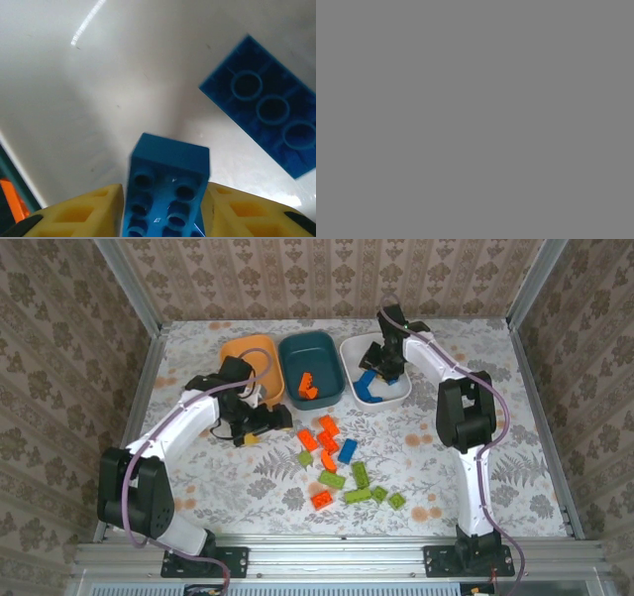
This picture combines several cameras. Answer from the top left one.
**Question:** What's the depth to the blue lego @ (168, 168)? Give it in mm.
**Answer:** approx. 72 mm

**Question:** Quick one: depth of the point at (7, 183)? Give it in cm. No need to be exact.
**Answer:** approx. 19 cm

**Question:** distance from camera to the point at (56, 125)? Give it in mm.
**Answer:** approx. 130 mm

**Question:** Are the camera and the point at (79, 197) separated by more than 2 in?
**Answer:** yes

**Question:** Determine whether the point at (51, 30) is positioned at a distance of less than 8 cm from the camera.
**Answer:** no

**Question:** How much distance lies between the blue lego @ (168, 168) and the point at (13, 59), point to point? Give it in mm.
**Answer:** approx. 114 mm

